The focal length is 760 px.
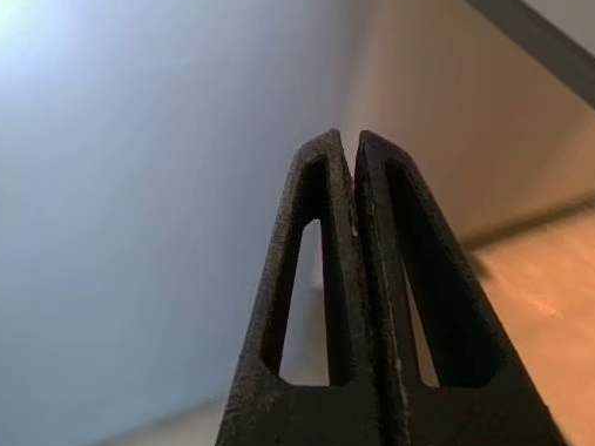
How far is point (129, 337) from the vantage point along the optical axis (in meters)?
0.947

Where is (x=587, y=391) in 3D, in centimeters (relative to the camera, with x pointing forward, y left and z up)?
(125.0, -47.0, -27.2)

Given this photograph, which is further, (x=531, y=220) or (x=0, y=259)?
(x=531, y=220)

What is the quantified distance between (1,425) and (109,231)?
1.114 ft

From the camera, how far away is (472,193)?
4.081 feet

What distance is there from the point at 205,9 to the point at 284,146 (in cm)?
20.7

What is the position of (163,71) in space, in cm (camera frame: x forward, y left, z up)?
(67.0, 12.0, 13.7)

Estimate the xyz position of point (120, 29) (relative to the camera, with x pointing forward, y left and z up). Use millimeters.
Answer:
(618, 148, 161)

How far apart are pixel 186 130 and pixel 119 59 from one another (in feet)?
0.389

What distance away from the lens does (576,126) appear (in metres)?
1.231

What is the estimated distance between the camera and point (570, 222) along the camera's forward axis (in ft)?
4.859

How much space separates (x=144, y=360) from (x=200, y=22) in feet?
1.669

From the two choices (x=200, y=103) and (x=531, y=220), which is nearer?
(x=200, y=103)

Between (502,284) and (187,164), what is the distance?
78.6cm

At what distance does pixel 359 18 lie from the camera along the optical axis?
741 millimetres

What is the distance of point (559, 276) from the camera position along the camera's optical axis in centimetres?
139.4

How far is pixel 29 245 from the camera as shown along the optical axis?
2.454ft

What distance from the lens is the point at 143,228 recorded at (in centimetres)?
81.1

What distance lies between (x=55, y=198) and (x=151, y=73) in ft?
0.522

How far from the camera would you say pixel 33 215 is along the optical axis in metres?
0.722
